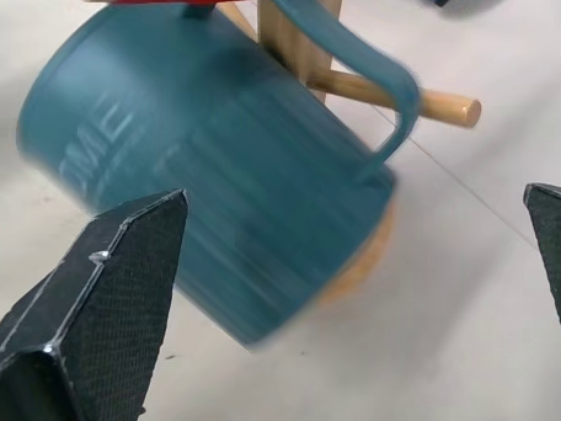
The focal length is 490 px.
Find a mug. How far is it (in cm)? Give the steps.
Position in the image: (159, 97)
Endpoints: (100, 11), (363, 241)
Span in the image = √((363 - 100)² + (241 - 11)²) = 349 px
Actual span ≈ 10.2 cm
Distance = focal length × actual span / span in the image = 490 × 10.2 / 349 = 14.3 cm
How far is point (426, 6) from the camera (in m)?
0.366
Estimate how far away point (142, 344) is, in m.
0.077
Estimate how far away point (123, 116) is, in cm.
13.2
